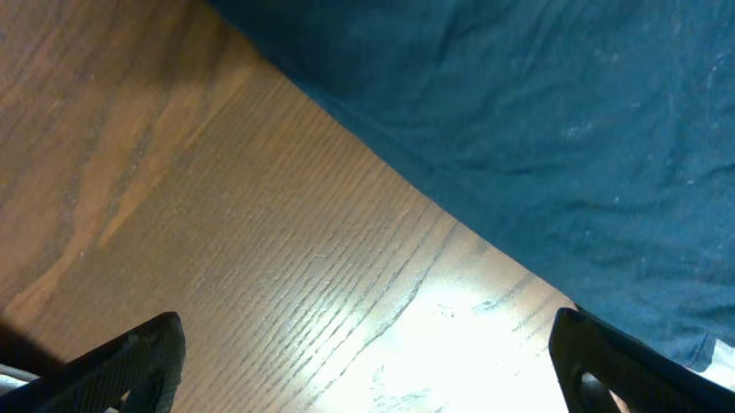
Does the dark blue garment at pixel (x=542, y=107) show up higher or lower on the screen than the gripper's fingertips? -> Higher.
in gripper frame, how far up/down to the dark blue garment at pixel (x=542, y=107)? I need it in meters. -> Up by 0.034 m.
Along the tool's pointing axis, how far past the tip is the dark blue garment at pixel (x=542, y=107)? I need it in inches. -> 5.6 in.
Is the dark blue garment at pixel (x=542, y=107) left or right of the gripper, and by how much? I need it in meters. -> Right by 0.100 m.
